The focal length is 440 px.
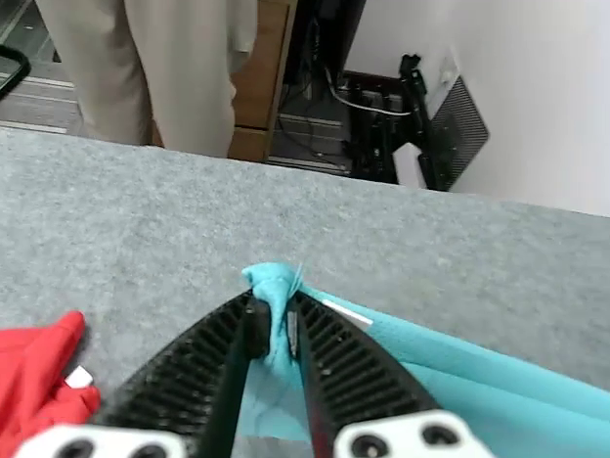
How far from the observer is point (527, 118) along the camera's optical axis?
0.926 m

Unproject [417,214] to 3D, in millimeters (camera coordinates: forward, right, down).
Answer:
(536, 135, -17)

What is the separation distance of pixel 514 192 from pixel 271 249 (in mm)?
694

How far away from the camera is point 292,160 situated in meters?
1.395

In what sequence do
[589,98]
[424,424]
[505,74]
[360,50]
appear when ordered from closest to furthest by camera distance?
[424,424]
[589,98]
[505,74]
[360,50]

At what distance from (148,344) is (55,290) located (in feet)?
0.355

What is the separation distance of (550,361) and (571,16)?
661mm

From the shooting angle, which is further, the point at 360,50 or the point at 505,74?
the point at 360,50

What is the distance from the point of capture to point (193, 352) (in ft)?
0.322

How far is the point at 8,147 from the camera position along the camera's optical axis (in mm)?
515

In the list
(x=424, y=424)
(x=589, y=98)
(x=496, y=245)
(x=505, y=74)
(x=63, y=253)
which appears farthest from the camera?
(x=505, y=74)

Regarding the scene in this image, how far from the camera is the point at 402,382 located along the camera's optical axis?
0.090m

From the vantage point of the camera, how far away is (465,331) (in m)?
0.454

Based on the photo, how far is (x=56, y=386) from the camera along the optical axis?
34.6 centimetres

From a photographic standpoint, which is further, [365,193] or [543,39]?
[543,39]

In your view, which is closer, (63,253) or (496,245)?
(63,253)

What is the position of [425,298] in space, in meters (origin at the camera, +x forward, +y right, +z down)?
(0.469, 0.126, 0.073)

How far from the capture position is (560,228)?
55.1cm

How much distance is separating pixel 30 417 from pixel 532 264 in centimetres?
50.4

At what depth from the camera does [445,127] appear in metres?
1.194

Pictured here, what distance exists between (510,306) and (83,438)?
18.91 inches

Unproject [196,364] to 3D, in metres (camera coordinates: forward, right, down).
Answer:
(0.096, -0.024, 0.029)

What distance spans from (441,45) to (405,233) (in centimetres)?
91.9
